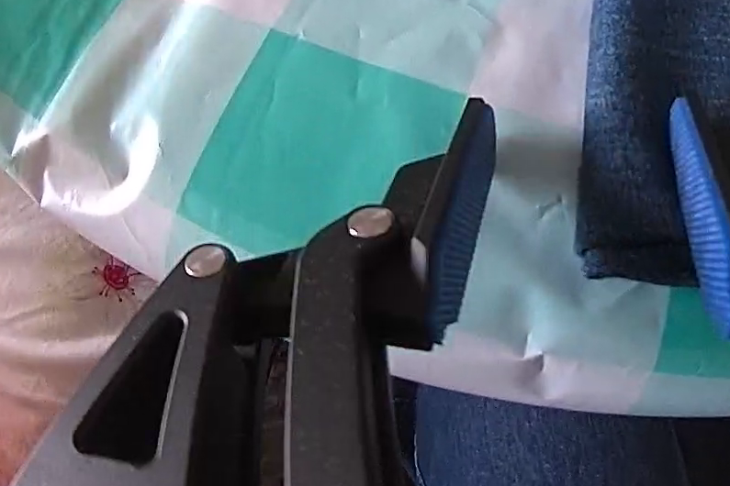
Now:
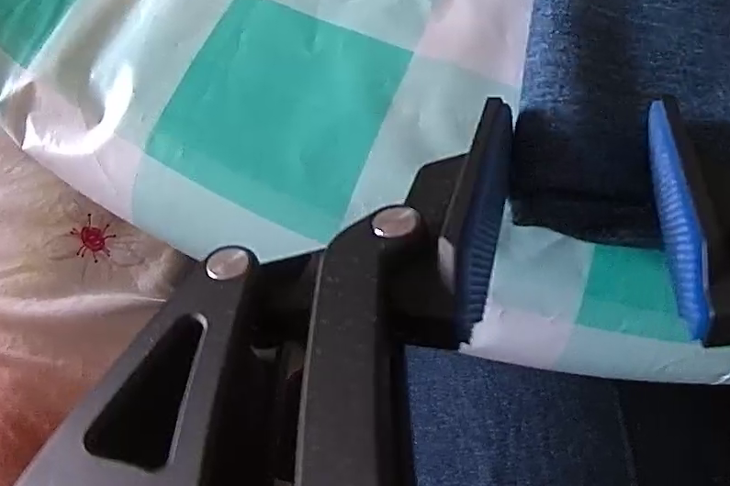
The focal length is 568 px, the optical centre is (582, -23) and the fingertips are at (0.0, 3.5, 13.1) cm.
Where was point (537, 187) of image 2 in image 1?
[612, 238]
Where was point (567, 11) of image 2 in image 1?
[630, 51]
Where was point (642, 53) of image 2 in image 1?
[705, 92]
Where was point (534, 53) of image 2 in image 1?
[597, 95]
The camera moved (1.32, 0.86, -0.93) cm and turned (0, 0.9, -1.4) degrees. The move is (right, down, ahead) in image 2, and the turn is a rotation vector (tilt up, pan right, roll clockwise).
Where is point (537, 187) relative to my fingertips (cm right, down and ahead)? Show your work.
Match in image 1: (612, 238)
Lens distortion: significant, but it mostly cancels in the depth
Without the rotation = (612, 238) rotated by (0, -0.9, 1.4) degrees = (597, 238)
Parallax in x = 597 − 537 = 60 px
Pixels from centre = 597 − 582 = 15 px
Depth = (focal length × move right − pixels from centre × move ahead) / parallax = (568 × 1.32 − 15 × (-0.93)) / 60 = (749.76 − (-13.95)) / 60 = 763.71 / 60 = 12.7 cm
Right of the camera ≈ -1.1 cm
Down from the camera ≈ 5.0 cm
Offset = (right, down, depth) − fingertips = (-1.1, 5.0, 12.7) − (0.0, 3.5, 13.1) = (-1.1, 1.5, -0.4) cm
Would closing now pinch that exact spot? maybe
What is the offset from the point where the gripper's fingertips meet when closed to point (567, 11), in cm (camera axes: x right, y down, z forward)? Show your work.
Match in image 1: (630, 51)
Lens distortion: small
Without the rotation = (630, 51) rotated by (0, -0.9, 1.4) degrees = (619, 52)
Parallax in x = 619 − 567 = 52 px
Pixels from centre = 619 − 582 = 37 px
Depth = (focal length × move right − pixels from centre × move ahead) / parallax = (568 × 1.32 − 37 × (-0.93)) / 52 = (749.76 − (-34.41)) / 52 = 784.17 / 52 = 15.1 cm
Right of the camera = (x − centre x) × depth / focal length = (567 − 582) × 15.1 / 568 = -0.4 cm
Down from the camera = (y − centre y) × depth / focal length = (11 − (-23)) × 15.1 / 568 = 0.9 cm
Offset = (right, down, depth) − fingertips = (-0.4, 0.9, 15.1) − (0.0, 3.5, 13.1) = (-0.4, -2.6, 2.0) cm
Would closing now pinch that exact spot? no
